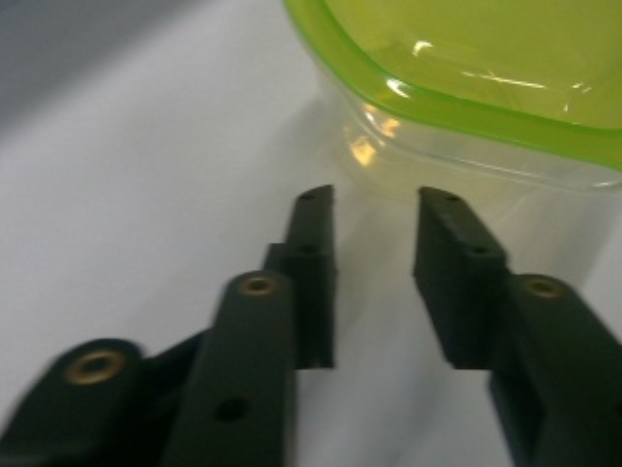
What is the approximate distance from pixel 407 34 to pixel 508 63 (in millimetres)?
41

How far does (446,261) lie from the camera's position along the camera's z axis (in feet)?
0.28

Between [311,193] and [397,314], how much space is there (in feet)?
0.15

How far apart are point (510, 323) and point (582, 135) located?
38mm

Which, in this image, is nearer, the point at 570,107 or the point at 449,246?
the point at 449,246

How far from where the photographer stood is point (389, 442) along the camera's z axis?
11.1 centimetres

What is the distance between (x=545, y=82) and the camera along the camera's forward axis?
154 millimetres

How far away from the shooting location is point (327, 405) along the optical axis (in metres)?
0.11

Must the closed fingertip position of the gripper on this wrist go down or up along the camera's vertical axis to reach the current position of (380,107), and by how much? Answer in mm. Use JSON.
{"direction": "up", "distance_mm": 25}

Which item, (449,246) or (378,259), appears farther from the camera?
(378,259)

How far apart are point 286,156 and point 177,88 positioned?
4.6 cm

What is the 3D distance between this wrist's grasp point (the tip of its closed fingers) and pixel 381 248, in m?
0.02

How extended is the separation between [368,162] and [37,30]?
12.7 centimetres

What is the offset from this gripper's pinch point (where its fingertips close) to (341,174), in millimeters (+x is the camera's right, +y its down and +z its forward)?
(-9, -22, 31)

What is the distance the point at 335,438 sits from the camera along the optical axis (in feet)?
0.36

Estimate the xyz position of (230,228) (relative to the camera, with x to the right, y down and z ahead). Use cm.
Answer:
(-2.4, -0.2, 13.3)

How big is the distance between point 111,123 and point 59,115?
0.02 m

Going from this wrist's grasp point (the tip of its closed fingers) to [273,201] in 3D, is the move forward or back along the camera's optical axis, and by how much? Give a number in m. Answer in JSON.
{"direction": "forward", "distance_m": 0.026}

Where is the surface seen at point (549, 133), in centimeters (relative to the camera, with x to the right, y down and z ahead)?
(4.4, -1.8, 7.4)

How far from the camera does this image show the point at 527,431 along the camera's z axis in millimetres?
62

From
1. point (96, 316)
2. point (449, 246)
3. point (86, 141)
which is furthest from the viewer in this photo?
point (86, 141)

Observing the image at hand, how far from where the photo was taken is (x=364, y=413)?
4.47 inches

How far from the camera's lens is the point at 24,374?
0.380 ft

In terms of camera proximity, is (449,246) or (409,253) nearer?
(449,246)

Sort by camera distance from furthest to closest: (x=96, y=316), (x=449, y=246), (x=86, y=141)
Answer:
(x=86, y=141) → (x=96, y=316) → (x=449, y=246)

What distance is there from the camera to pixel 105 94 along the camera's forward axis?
0.15m

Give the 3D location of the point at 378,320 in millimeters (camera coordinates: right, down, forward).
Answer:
(20, 25, 123)
